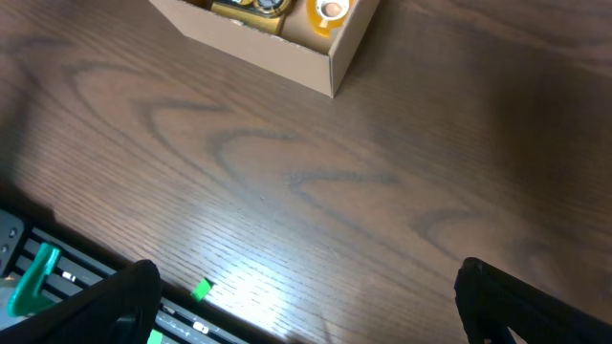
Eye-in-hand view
Does point (x=215, y=179) lie farther from the camera than point (x=332, y=51)? Yes or no?
yes
Does point (x=459, y=148) lie farther from the camera than point (x=500, y=301)? Yes or no?
yes
Measure how far point (x=459, y=148) and point (x=202, y=315) are from each other. Round it.
31 centimetres
how far between point (x=332, y=51) and point (x=318, y=262)
Round it.
20 centimetres
How much distance separates the camera from point (x=388, y=90)? Round it.
33 centimetres
Give me the range from the camera to point (x=318, y=262). Round it.
32 centimetres
